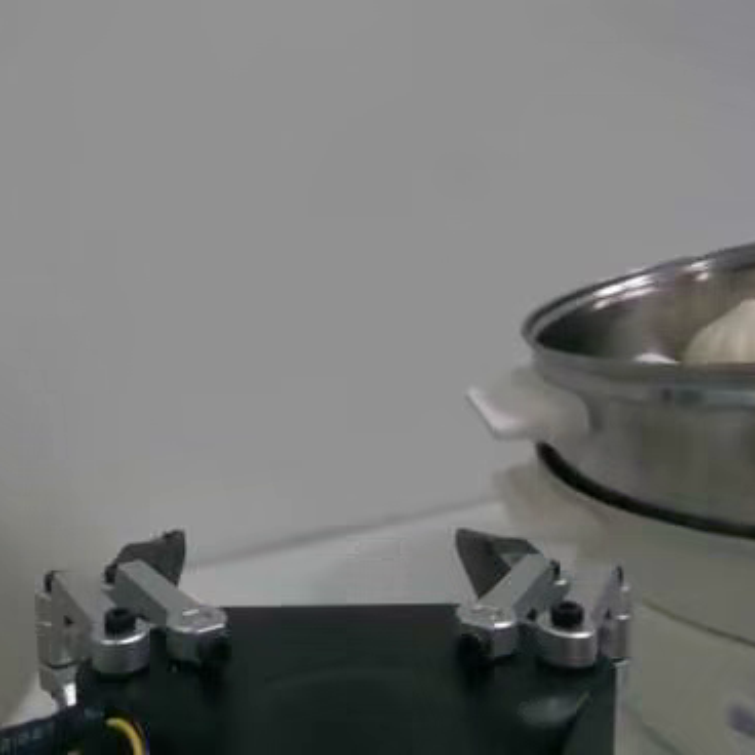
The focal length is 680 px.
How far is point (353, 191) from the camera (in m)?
0.622
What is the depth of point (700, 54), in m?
0.580
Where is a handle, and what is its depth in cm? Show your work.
Pixel: (530, 409)
Edge pixels: (478, 415), (577, 395)
Size in pixels = √((577 − 478)² + (415 − 395)²) = 101 px
Actual size ≈ 4.8 cm
Distance = focal length × actual size ÷ size in pixels = 680 × 4.8 ÷ 101 = 32.3 cm
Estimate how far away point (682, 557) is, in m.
0.296
